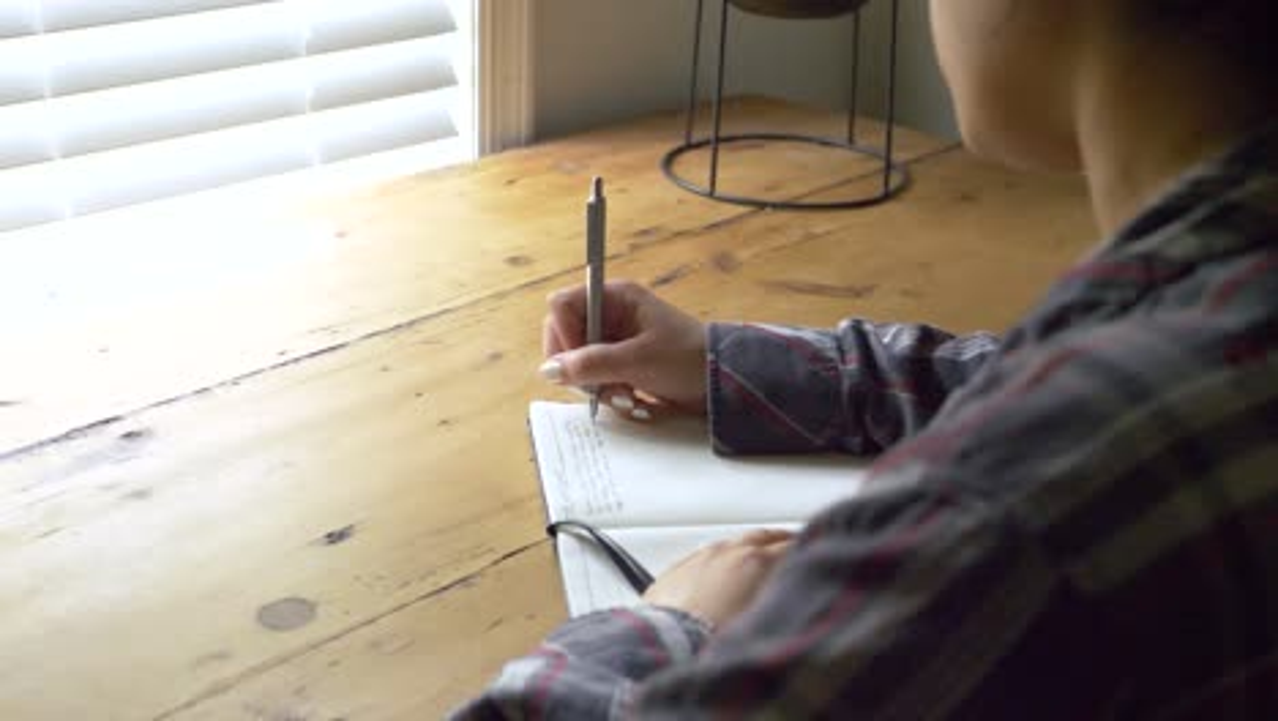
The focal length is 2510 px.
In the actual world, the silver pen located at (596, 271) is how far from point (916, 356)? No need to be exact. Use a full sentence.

Taking depth into account, the silver pen located at (596, 271) and point (916, 356) are 0.2 m apart.

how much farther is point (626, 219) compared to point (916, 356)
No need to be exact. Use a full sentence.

Point (626, 219) sits deeper in the scene than point (916, 356), by 0.4 m.

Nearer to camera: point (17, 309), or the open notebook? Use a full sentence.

Between point (17, 309) and the open notebook, the one more in the foreground is the open notebook.

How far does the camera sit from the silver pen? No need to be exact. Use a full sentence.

Seen from the camera, the silver pen lies at a depth of 1.5 m.

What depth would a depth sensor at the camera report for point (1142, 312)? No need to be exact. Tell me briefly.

Measured from the camera, point (1142, 312) is 1.0 m away.

